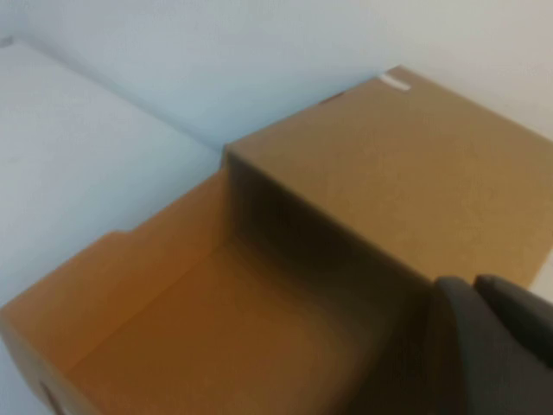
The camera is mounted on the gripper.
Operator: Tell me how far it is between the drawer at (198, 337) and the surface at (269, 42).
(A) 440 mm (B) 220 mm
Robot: A
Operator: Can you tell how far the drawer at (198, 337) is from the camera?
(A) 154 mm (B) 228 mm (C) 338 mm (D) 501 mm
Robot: D
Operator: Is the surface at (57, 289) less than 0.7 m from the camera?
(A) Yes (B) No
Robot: A
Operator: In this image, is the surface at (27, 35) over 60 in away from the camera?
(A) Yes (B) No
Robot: B
